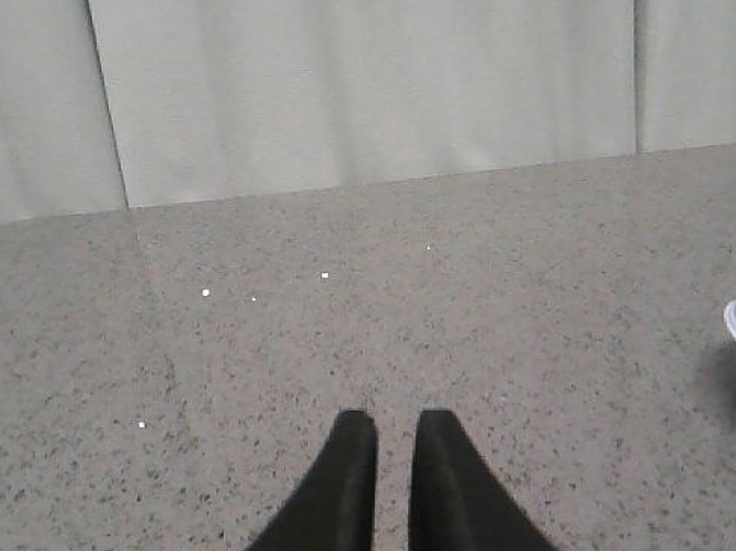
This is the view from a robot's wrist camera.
What's the distance from my viewpoint to the spot at pixel (442, 14)?
Approximately 576 millimetres.
Distance of the spot at pixel (278, 154) from camera < 300 millimetres?
Nope.
Verify: the spot at pixel (18, 514) has smaller depth from the camera than the spot at pixel (295, 53).
Yep.
Estimate depth: the spot at pixel (168, 154).
Approximately 596 millimetres.
What is the range offset of the spot at pixel (38, 331) behind the spot at pixel (526, 488)?
Approximately 161 millimetres.
